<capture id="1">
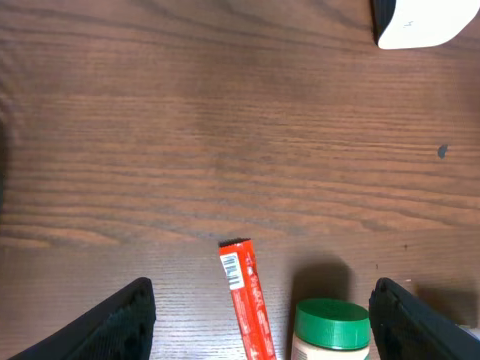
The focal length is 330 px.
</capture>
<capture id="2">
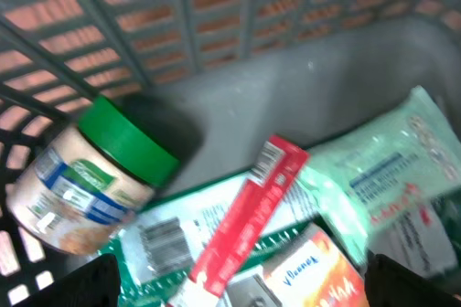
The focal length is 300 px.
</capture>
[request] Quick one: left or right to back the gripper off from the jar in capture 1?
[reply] left
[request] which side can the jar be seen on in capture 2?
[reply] left
